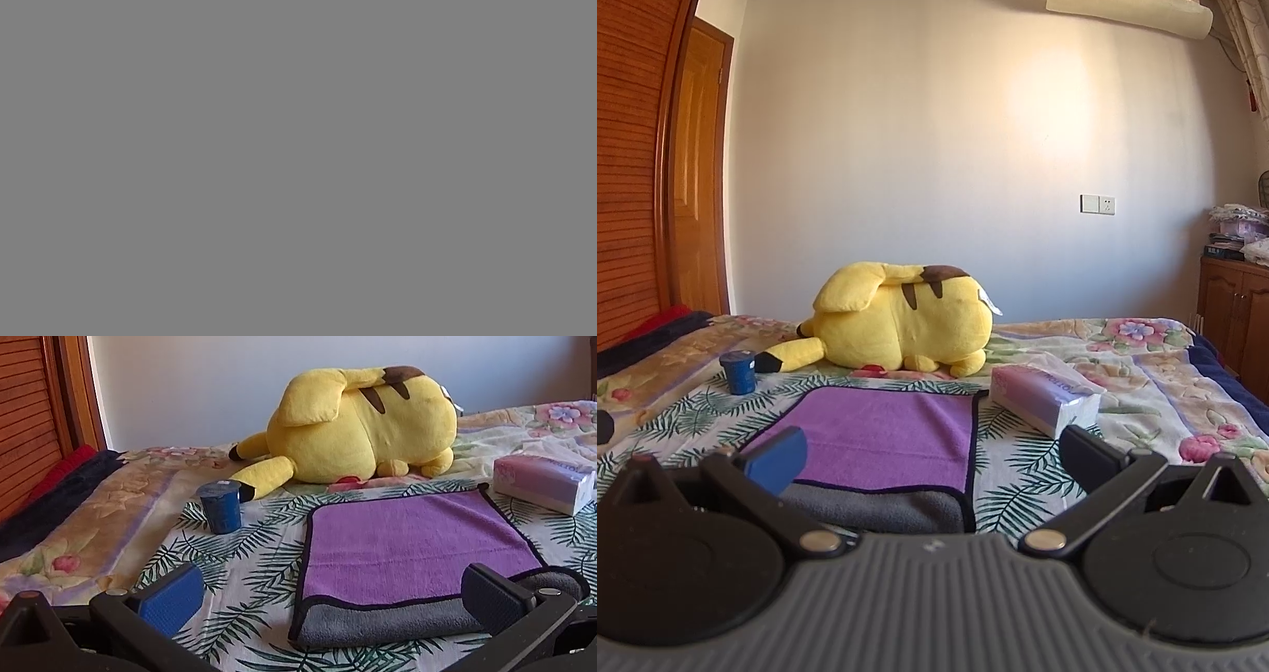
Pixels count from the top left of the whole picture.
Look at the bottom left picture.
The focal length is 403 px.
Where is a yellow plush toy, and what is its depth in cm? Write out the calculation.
Location: (359, 435)
Edges: (339, 368), (351, 478)
Size in pixels = √((351 − 339)² + (478 − 368)²) = 111 px
Actual size ≈ 20.7 cm
Depth = focal length × actual size ÷ size in pixels = 403 × 20.7 ÷ 111 = 75.2 cm
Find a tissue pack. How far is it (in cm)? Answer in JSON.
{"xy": [545, 485], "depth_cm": 51.4}
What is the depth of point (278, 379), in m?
1.65
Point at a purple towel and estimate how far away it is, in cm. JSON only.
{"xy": [413, 543], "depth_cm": 47.1}
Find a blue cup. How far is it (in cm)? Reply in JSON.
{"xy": [221, 506], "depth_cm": 52.9}
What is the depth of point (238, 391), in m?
1.66
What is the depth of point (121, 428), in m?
1.70
